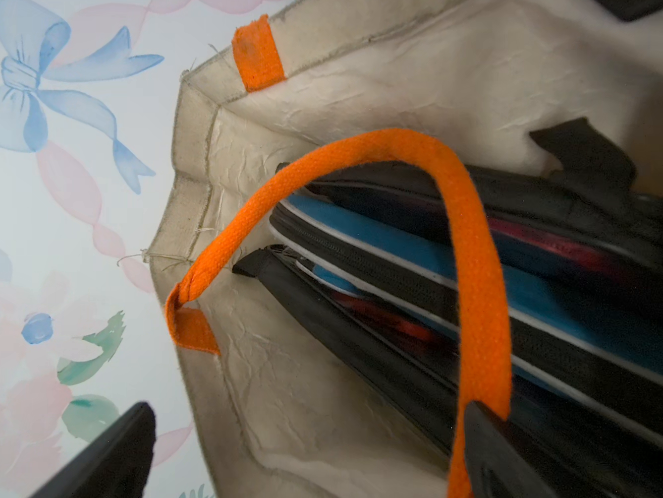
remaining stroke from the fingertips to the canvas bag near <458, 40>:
0.081 m
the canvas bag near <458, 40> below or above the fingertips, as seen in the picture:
above
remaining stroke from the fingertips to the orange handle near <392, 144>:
0.087 m
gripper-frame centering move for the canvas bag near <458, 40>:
right: 0.056 m, up: 0.090 m
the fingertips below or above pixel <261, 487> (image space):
above
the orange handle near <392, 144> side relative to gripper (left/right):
right
